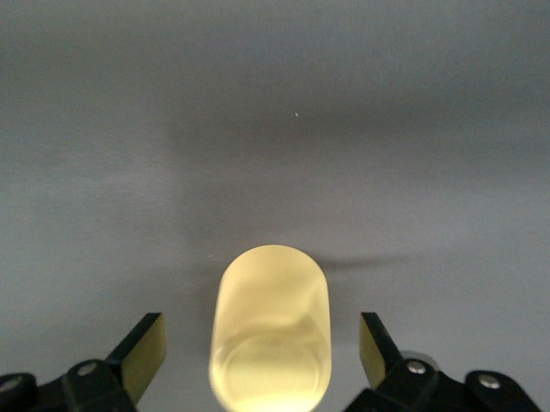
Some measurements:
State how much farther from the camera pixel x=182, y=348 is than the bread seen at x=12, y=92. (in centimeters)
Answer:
bread not found
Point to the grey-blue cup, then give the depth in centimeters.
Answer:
not in this picture
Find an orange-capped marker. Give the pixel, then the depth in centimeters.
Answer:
not in this picture
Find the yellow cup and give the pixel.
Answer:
x=271, y=325
